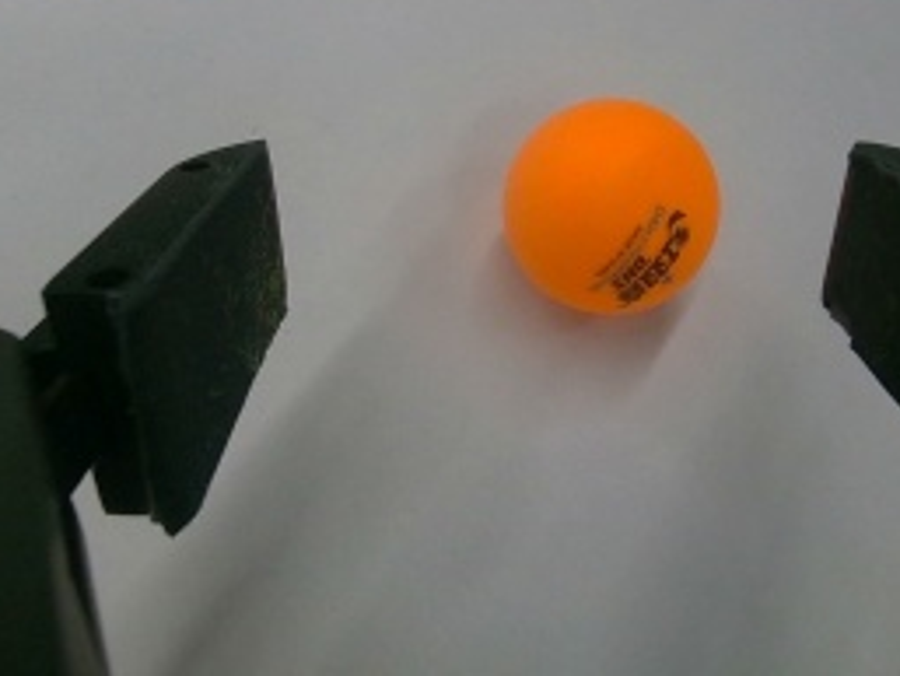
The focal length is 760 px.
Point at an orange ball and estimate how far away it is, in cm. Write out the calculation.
Location: (614, 183)
Opposite edges: (612, 99), (612, 313)
Apparent size = 313 - 99 = 214 px
Real size ~ 3.8 cm
Distance = focal length * real size / apparent size = 760 * 3.8 / 214 = 13.5 cm
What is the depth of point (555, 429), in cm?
14.3
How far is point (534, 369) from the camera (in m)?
0.147
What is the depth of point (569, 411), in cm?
14.5
